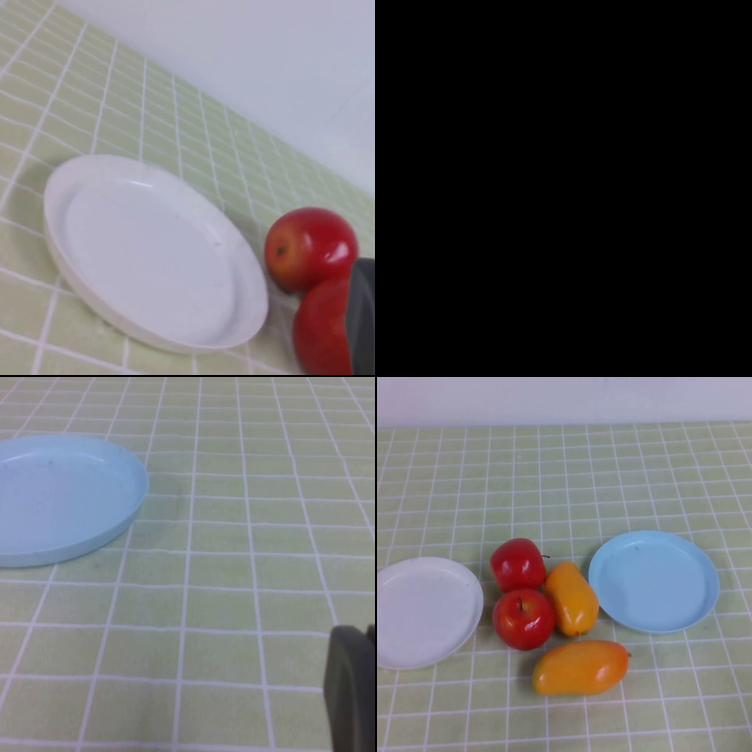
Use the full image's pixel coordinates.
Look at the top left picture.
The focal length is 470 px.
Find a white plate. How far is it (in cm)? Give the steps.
Location: (151, 250)
Opposite edges: (50, 175), (252, 336)
Size in pixels = √((252 - 50)² + (336 - 175)²) = 258 px
Actual size ≈ 17.7 cm
Distance from the camera = focal length × actual size / size in pixels = 470 × 17.7 / 258 = 32.2 cm
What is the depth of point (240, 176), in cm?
58.0
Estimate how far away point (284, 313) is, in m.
0.404
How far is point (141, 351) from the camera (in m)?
0.281
